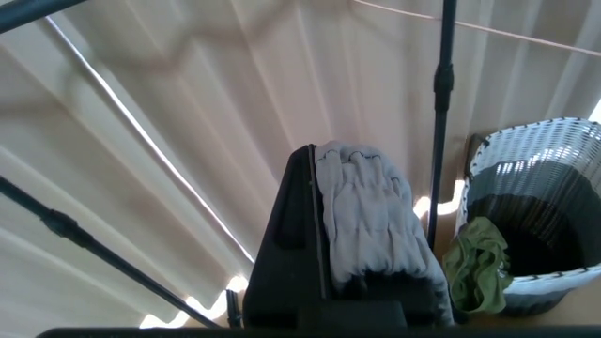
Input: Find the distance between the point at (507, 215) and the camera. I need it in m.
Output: around 1.096 m
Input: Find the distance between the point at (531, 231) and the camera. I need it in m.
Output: around 1.082 m
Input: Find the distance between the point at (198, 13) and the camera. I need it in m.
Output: around 0.547 m
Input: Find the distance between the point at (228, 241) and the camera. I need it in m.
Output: around 1.008 m
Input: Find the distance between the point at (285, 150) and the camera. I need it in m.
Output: around 0.871 m
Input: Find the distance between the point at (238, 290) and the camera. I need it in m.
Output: around 1.278 m
